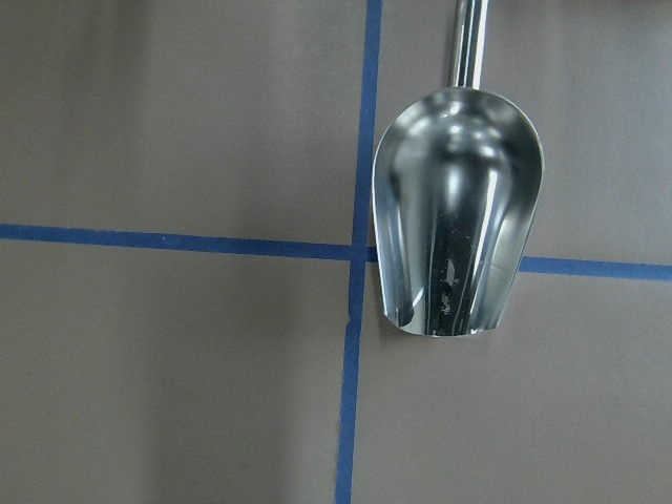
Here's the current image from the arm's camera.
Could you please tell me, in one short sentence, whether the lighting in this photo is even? No, the lighting is somewhat dim and uneven, with soft shadows across the surface.
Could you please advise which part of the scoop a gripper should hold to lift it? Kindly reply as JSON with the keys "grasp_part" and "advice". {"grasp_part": "handle", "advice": "Close the gripper firmly around the handle, as smooth metal may slip, and lift it gently while keeping the scoop level."}
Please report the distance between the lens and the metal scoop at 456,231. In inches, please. 11.2 inches.
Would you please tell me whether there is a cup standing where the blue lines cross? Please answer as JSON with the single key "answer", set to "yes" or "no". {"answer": "no"}
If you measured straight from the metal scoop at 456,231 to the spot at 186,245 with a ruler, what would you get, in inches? 6.7 inches.
